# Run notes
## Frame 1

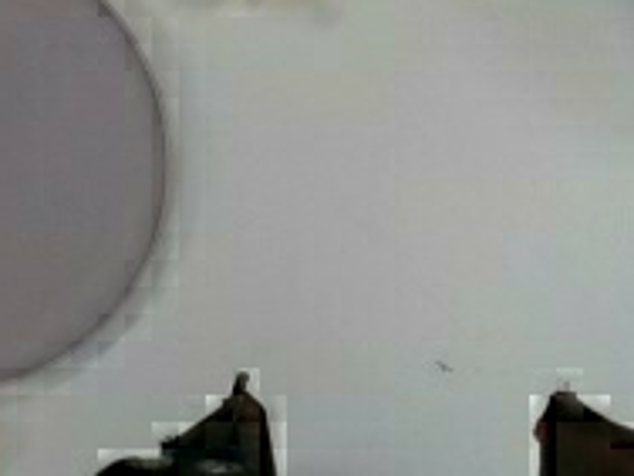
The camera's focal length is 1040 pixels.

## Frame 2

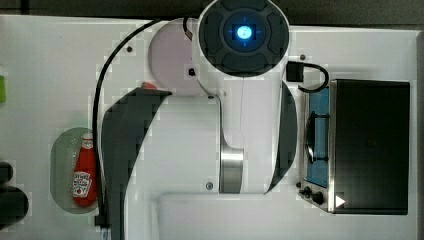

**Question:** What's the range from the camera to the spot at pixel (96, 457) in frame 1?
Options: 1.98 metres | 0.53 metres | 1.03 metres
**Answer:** 0.53 metres

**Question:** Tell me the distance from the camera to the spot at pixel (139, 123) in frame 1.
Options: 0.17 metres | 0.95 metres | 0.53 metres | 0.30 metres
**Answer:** 0.53 metres

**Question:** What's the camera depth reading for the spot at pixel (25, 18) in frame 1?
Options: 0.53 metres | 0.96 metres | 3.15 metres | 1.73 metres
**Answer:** 0.53 metres

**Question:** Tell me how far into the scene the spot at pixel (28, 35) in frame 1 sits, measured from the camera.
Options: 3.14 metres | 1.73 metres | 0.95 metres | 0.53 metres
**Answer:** 0.53 metres

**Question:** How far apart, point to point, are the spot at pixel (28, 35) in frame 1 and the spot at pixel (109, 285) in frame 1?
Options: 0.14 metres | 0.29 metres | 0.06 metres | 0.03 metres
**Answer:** 0.14 metres

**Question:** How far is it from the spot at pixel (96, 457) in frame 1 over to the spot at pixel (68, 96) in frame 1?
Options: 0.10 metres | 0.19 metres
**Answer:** 0.19 metres

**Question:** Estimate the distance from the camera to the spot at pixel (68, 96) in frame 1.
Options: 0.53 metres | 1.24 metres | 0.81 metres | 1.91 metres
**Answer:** 0.53 metres

